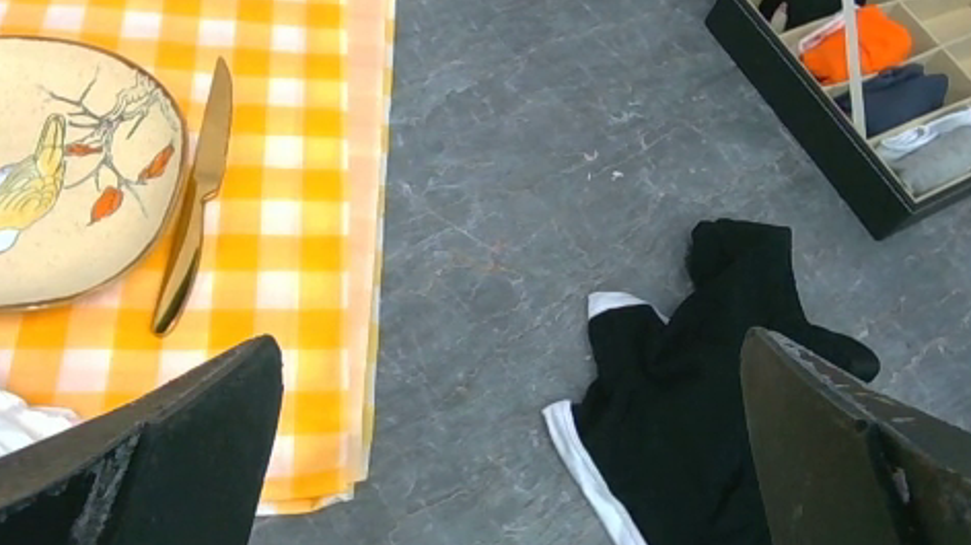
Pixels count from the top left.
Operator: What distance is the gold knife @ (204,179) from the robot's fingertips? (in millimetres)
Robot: 425 millimetres
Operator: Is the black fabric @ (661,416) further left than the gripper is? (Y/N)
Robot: N
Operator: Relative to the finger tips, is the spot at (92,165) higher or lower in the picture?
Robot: higher
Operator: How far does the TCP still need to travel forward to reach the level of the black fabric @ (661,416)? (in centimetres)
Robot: 16 centimetres
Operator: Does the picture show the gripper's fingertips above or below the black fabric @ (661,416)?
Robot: above
